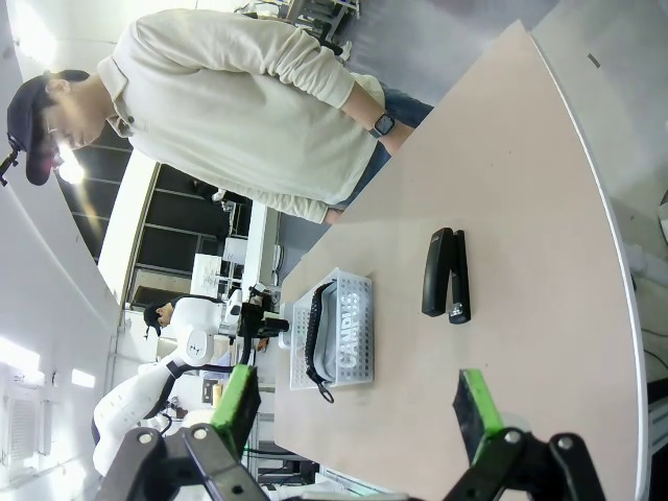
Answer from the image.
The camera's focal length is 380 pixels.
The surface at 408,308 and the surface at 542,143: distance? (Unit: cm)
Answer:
That's roughly 31.7 cm.
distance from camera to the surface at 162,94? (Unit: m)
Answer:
Close to 0.663 m.
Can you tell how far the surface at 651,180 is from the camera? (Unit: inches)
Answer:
The camera is 33.2 in from the surface at 651,180.
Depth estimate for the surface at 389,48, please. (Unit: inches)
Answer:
I'd say 111.6 in.
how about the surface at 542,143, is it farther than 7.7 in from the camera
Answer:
Yep
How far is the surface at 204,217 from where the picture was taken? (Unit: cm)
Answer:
659.9 cm, roughly.
